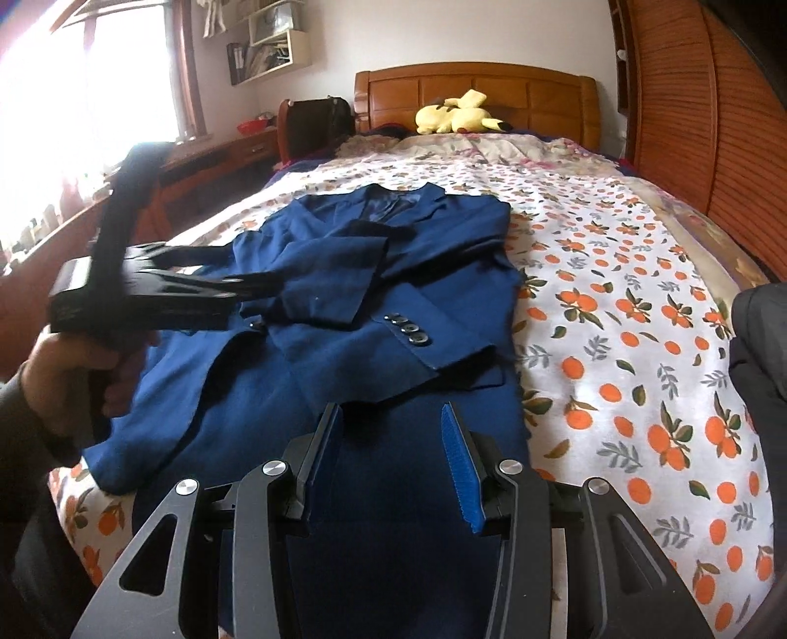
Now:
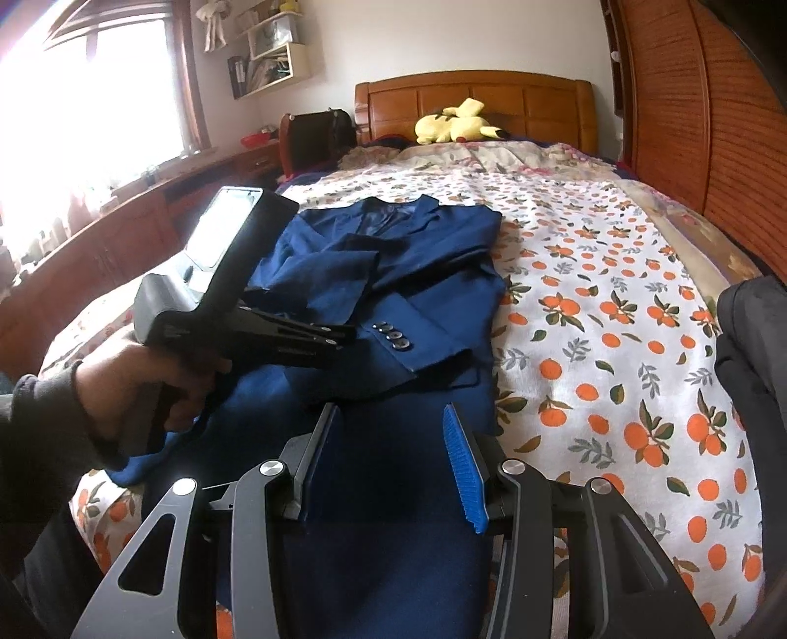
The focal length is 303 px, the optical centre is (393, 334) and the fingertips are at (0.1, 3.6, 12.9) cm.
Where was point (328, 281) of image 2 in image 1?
[334, 268]
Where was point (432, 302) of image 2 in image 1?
[446, 293]
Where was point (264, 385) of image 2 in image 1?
[268, 381]
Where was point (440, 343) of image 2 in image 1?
[460, 338]
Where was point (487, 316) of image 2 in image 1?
[507, 311]
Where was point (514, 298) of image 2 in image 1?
[531, 291]
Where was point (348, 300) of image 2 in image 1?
[357, 289]
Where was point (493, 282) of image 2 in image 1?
[509, 275]
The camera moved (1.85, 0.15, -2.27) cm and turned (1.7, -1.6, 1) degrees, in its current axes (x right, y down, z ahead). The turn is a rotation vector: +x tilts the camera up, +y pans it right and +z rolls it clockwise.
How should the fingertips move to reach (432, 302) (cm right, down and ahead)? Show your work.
Same point in image 1: (446, 293)
Lens distortion: small
Corrected for the turn = (446, 293) rotated by (-1.7, 1.6, -1) degrees = (454, 301)
Disparity in x = 454 - 432 = 22 px
Pixels from centre = 454 - 393 = 61 px
Depth = (focal length · move right - pixels from centre · move ahead) / disparity = (303 · 1.85 - 61 · (-2.27)) / 22 = (560.55 - (-138.47)) / 22 = 699.02 / 22 = 31.8 cm
Right of the camera = (x - centre x) · depth / focal length = (432 - 393) · 31.8 / 303 = 4.1 cm
Down from the camera = (y - centre y) · depth / focal length = (302 - 334) · 31.8 / 303 = -3.4 cm
Offset = (right, down, depth) - fingertips = (4.1, -3.4, 31.8) - (0.1, 3.6, 12.9) = (4.0, -7.0, 18.9) cm
If I closed now, would that point be between the fingertips? no
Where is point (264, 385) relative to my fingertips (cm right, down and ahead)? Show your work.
Same point in image 1: (268, 381)
Lens distortion: too large to triangulate
Depth ≈ 23.2 cm
Right of the camera ≈ -10.7 cm
Down from the camera ≈ 4.2 cm
Offset = (right, down, depth) - fingertips = (-10.7, 4.2, 23.2) - (0.1, 3.6, 12.9) = (-10.8, 0.6, 10.3) cm
If I closed now, would that point be between the fingertips? no
